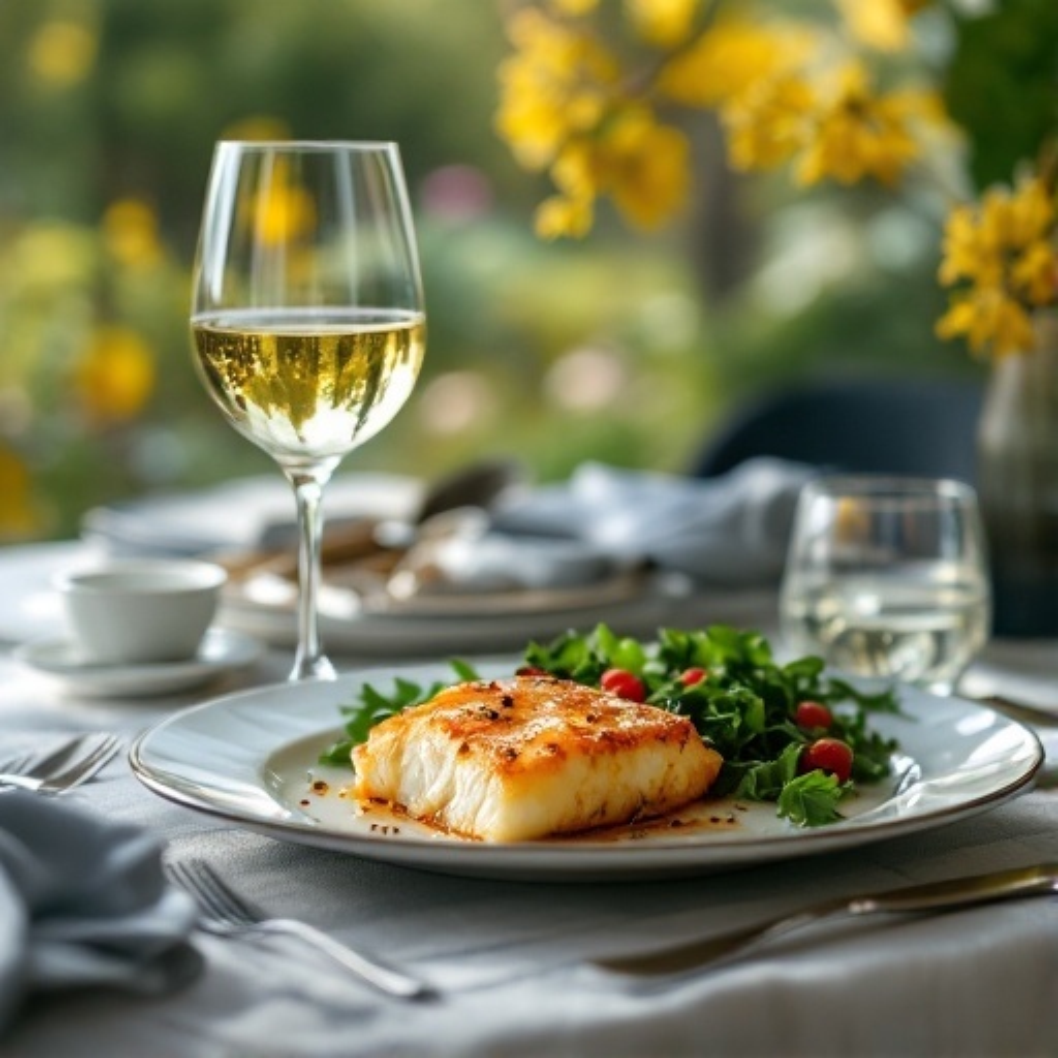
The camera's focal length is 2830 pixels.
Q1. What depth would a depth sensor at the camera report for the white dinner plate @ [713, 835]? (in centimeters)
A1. 86.7

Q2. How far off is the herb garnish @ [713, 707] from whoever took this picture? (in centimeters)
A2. 94.7

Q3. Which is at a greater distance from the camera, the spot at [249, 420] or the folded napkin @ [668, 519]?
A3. folded napkin @ [668, 519]

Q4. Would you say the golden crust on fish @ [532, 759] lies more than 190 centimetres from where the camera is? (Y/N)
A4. N.

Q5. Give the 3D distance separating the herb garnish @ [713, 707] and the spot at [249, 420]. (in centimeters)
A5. 21.1

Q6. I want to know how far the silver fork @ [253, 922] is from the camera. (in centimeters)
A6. 82.8

